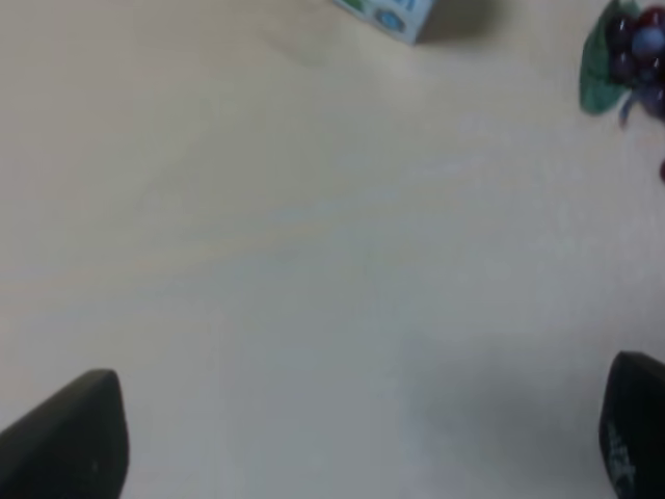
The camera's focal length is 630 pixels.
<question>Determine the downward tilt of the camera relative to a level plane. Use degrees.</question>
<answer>87°</answer>
